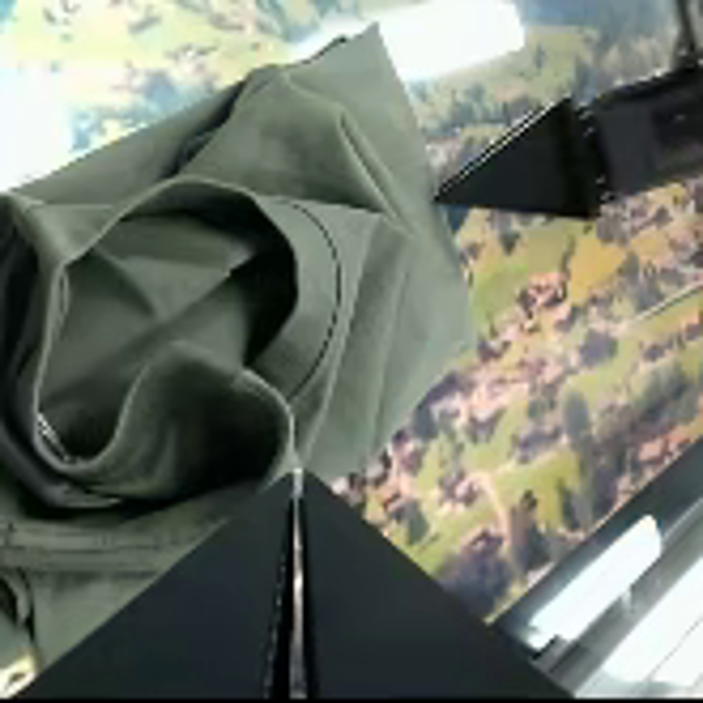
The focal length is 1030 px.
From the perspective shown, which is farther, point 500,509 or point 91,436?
point 500,509

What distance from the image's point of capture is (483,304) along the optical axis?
0.62 meters

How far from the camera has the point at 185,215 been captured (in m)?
0.44

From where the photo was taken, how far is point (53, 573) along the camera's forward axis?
38.9 centimetres

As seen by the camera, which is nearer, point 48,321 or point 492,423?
point 48,321

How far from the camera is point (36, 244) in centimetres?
37.9

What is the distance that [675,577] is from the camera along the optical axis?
2.552ft

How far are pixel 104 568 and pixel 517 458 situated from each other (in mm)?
318

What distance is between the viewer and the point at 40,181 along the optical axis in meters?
0.41

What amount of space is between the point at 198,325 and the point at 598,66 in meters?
0.42

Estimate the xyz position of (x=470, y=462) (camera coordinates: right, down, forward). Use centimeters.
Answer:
(7.0, 6.5, 60.7)

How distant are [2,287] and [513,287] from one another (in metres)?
0.35

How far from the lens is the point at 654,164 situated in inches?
21.74

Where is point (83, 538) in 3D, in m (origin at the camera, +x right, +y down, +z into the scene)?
(-0.102, 0.072, 0.384)

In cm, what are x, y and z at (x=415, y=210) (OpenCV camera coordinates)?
(3.5, -7.8, 57.3)

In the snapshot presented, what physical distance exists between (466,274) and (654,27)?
12.27 inches

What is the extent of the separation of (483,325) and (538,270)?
2.81 inches

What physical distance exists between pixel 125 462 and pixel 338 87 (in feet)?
0.81

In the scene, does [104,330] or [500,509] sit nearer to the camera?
[104,330]

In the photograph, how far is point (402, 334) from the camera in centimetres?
54.2

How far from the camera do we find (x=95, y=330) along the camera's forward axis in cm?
41.1
